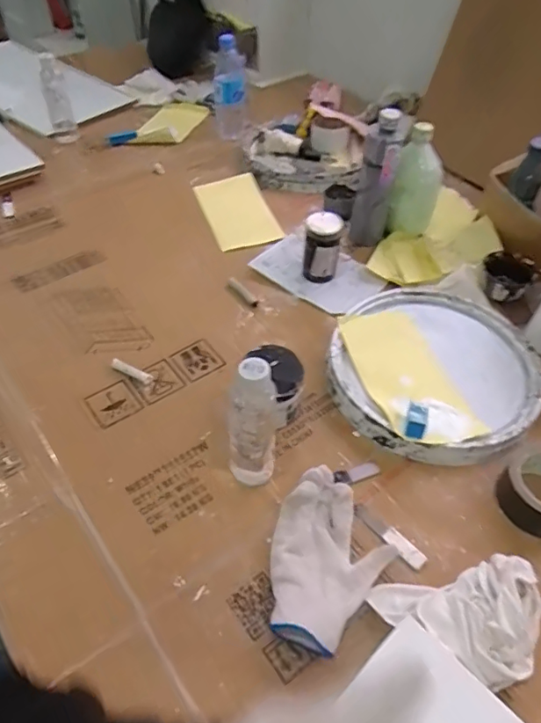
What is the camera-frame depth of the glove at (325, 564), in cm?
57.9
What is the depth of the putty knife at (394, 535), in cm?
62.1
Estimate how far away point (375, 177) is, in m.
0.876
